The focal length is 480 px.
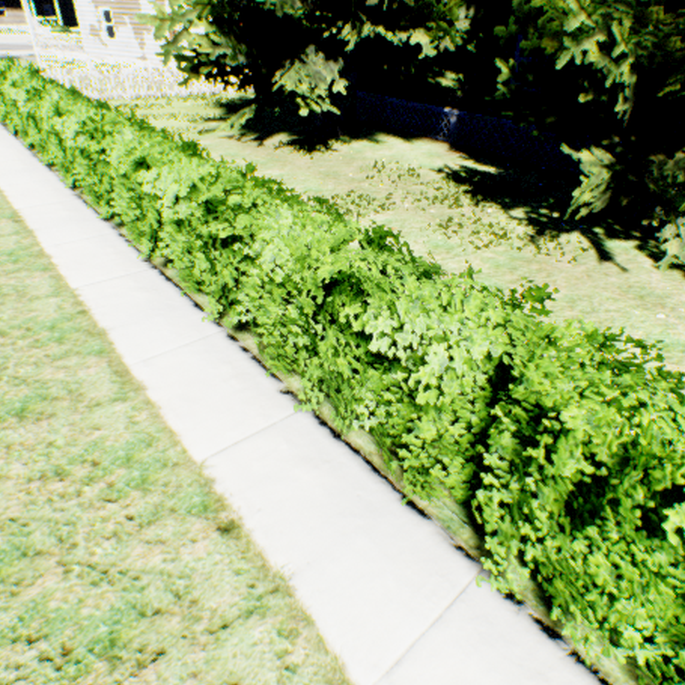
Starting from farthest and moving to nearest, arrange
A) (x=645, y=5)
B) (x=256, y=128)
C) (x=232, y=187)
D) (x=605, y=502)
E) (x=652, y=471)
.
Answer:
(x=256, y=128) → (x=645, y=5) → (x=232, y=187) → (x=605, y=502) → (x=652, y=471)

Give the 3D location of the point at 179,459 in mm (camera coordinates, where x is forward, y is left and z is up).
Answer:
(4473, 1430, -1022)

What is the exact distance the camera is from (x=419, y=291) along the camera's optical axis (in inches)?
140

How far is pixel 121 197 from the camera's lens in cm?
793

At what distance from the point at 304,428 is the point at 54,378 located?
9.17ft

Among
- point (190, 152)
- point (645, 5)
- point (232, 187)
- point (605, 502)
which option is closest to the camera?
point (605, 502)

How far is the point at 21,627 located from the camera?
11.1ft

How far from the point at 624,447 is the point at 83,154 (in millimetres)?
10063

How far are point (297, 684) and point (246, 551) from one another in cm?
95

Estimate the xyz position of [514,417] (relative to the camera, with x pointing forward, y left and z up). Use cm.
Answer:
(298, -107, -46)

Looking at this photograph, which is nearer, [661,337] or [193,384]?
[193,384]

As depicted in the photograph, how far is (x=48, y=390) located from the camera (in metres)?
5.21

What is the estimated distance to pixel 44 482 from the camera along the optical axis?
4.28 metres

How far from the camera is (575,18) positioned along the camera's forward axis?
5970 millimetres

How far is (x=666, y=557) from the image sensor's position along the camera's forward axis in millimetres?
2456

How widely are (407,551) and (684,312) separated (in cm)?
588

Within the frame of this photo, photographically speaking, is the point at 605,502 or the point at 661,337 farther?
the point at 661,337

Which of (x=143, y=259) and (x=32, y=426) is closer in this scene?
(x=32, y=426)

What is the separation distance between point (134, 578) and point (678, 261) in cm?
943

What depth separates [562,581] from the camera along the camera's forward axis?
10.4ft

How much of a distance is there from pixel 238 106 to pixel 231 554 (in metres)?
21.3

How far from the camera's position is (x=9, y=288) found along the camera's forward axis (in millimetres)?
6948

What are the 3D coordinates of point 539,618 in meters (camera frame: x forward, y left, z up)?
(3.37, -1.35, -1.85)
